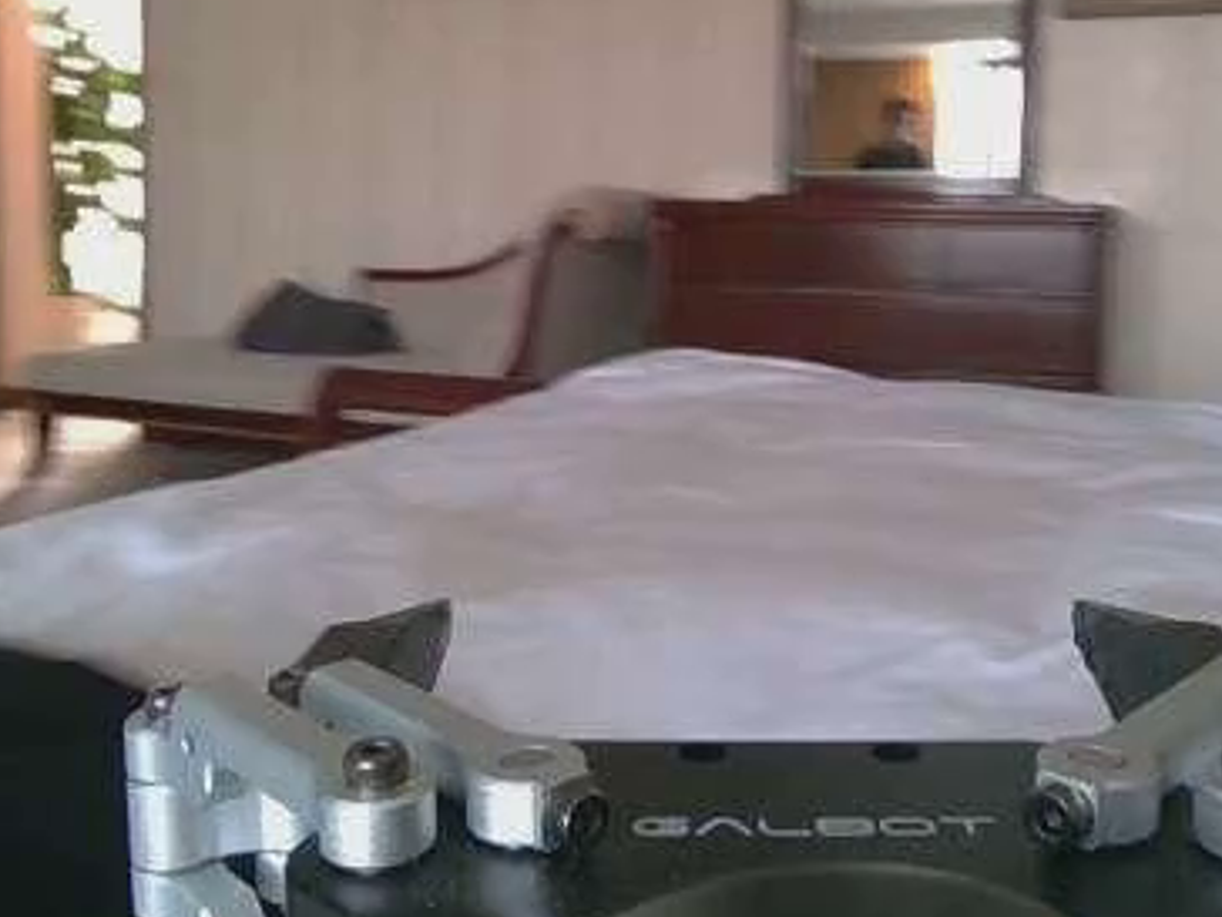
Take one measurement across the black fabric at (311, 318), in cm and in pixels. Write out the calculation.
Actual size ≈ 45.5 cm
Edge pixels: (248, 313), (395, 326)
Size in pixels = √((395 - 248)² + (326 - 313)²) = 148 px
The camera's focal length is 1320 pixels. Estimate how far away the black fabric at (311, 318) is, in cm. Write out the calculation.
Depth = focal length · actual size / size in pixels = 1320 · 45.5 / 148 = 405.8 cm
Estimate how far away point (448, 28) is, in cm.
415.8
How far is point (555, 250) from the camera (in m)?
3.25
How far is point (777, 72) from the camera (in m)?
3.78
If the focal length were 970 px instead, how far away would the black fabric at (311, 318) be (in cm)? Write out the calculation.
Depth = focal length · actual size / size in pixels = 970 · 45.5 / 148 = 298.2 cm
